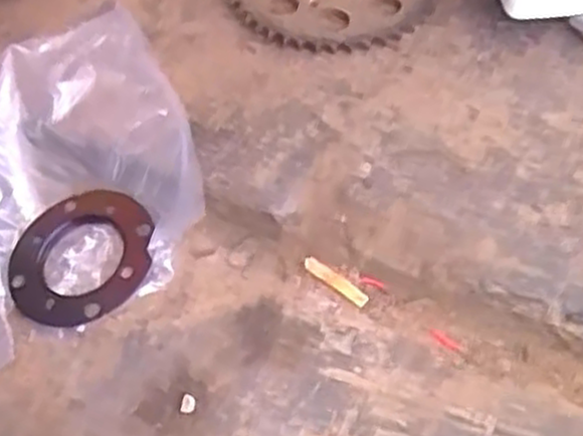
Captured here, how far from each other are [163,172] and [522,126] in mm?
248

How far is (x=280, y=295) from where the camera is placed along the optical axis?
518 millimetres

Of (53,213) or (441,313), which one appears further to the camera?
(53,213)

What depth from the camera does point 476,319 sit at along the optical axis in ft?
1.610

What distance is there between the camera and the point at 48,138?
1.864 ft

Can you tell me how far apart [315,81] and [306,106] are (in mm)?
25

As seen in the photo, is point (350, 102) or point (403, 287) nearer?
point (403, 287)

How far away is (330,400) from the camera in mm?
476

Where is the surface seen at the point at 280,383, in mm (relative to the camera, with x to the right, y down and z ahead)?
(-7, 100, 483)

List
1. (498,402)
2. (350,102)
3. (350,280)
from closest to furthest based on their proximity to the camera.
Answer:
(498,402)
(350,280)
(350,102)

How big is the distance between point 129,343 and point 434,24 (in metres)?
0.323

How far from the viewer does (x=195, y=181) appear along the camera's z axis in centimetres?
52.1

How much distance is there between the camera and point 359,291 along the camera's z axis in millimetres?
508

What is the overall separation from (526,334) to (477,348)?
3.0 cm

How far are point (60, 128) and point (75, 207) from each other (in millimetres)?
59

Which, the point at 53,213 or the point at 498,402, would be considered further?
the point at 53,213

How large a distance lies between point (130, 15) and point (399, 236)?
0.899 ft

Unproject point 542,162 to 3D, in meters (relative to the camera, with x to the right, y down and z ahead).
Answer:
(0.165, -0.037, 0.532)

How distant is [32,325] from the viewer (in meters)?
0.517

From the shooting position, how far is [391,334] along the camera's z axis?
1.625 ft

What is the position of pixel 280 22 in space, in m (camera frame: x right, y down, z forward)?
(-0.008, -0.149, 0.609)

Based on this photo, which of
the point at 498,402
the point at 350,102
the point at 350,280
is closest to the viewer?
the point at 498,402

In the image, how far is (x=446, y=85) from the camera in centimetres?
57.7
